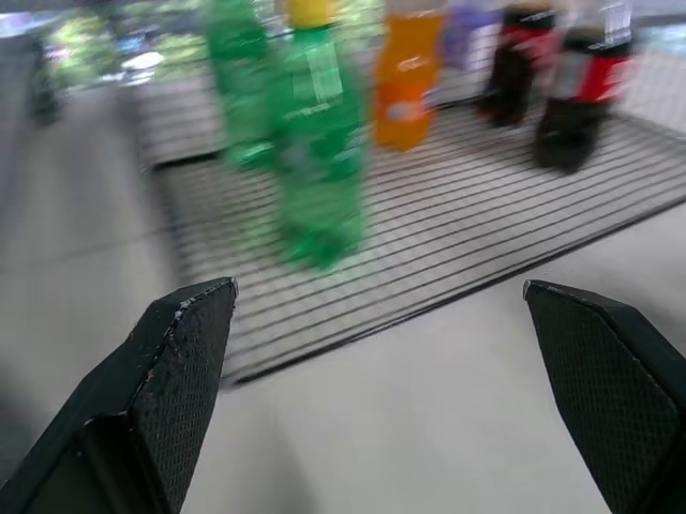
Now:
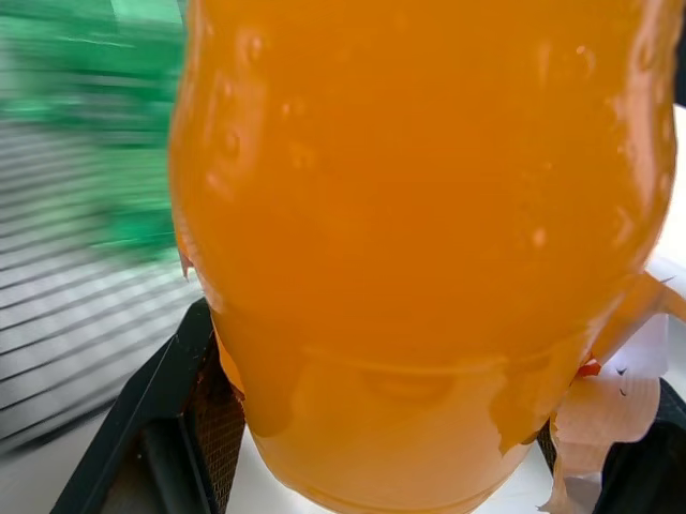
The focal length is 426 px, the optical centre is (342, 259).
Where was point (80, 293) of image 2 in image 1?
[266, 290]
